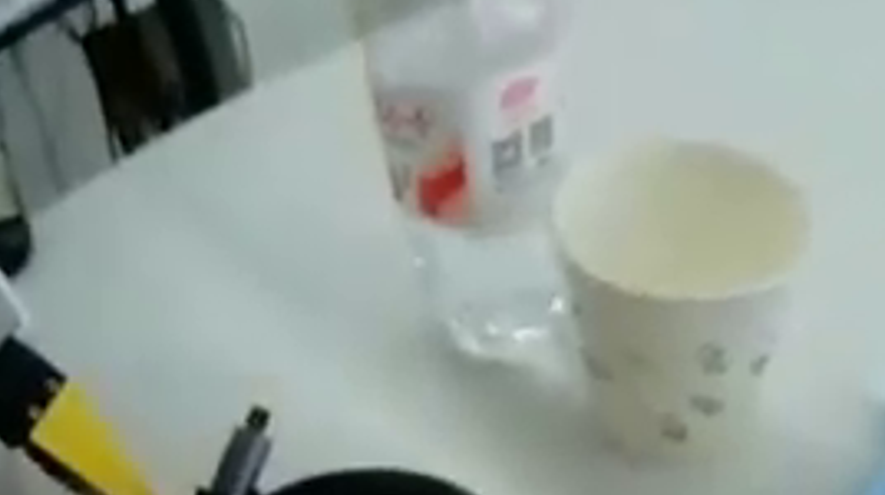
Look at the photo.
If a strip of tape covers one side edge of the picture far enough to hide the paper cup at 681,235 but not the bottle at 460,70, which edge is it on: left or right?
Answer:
right
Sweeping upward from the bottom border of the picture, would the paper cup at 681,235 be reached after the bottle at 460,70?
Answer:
no
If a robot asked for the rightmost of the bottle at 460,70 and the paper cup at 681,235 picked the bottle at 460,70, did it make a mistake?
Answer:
yes
